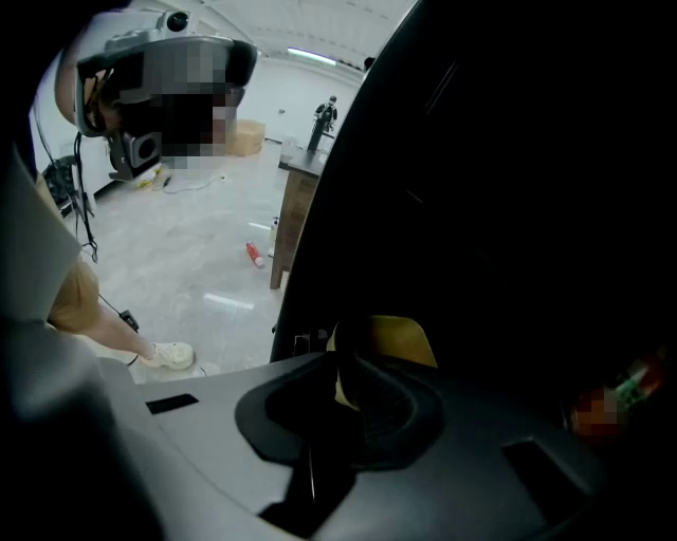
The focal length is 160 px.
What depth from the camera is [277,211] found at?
1.704 m

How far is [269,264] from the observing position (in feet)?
4.007

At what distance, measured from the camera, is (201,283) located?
879mm

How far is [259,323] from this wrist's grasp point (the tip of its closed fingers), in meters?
0.979

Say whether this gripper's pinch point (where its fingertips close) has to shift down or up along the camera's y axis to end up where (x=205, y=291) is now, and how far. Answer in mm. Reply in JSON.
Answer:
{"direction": "down", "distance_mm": 91}

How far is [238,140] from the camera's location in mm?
2206

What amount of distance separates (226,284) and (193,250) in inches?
17.64

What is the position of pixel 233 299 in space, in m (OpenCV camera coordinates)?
(-0.695, 0.198, 0.923)

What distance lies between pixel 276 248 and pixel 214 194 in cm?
149.6

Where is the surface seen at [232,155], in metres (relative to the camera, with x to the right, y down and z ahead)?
(-2.094, -2.211, 2.372)

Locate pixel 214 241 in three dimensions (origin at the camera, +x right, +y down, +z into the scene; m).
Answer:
(-1.048, -0.233, 1.124)

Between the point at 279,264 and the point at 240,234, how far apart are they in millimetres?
716

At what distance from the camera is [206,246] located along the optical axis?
1.064 metres

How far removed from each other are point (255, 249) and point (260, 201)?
887 millimetres

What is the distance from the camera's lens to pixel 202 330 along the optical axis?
72.2 centimetres

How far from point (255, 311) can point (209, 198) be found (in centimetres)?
148.4

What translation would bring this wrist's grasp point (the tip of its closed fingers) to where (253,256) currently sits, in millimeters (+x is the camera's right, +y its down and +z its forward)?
(-669, -155, 1052)

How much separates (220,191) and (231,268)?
1.232 m

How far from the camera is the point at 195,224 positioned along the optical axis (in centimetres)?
113.4

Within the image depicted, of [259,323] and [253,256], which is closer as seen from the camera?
[259,323]

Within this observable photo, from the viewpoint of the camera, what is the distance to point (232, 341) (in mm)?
765

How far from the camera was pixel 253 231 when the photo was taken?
1.368 meters

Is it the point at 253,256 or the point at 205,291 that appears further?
the point at 253,256
